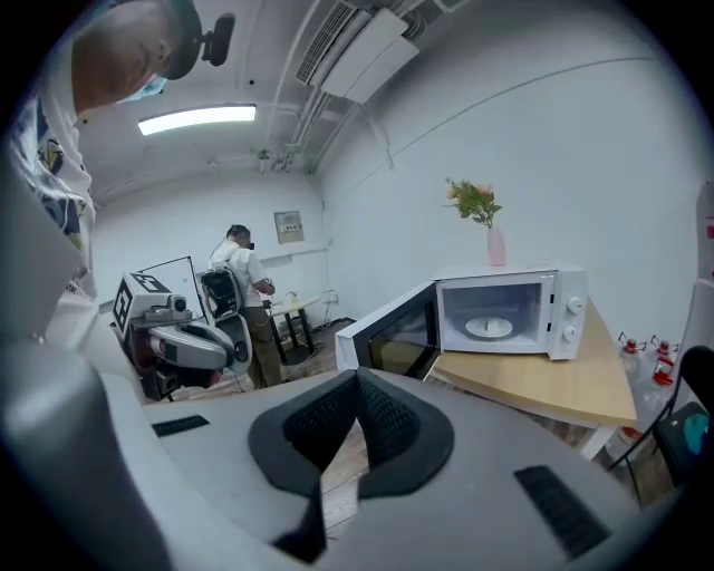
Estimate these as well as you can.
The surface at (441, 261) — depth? 4 ft
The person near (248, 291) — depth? 4 ft
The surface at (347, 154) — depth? 7 ft
